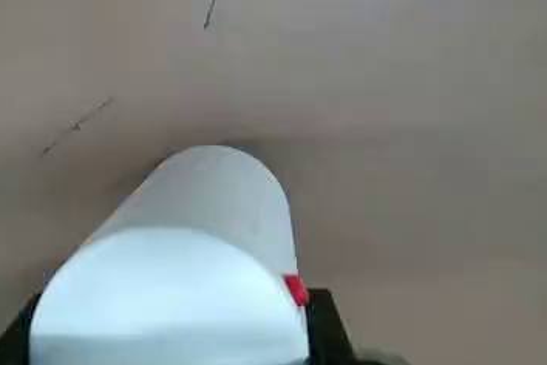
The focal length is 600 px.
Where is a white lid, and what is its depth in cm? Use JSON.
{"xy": [170, 344], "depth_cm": 11.5}
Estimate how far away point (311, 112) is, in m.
0.236
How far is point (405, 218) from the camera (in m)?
0.238
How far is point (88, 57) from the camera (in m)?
0.237
